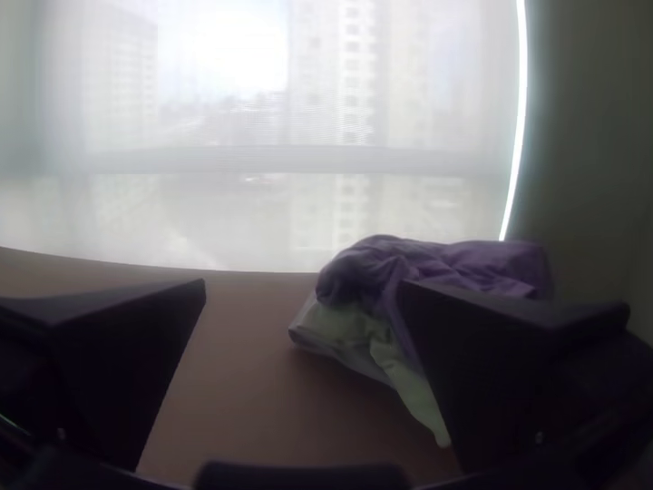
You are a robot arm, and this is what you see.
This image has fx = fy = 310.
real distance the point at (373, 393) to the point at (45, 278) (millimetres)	644
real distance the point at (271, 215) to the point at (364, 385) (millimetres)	506
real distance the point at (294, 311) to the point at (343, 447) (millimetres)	236
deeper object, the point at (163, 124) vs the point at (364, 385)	point at (163, 124)
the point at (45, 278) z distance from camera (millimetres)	446
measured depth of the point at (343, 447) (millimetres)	268
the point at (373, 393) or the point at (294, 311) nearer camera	point at (373, 393)
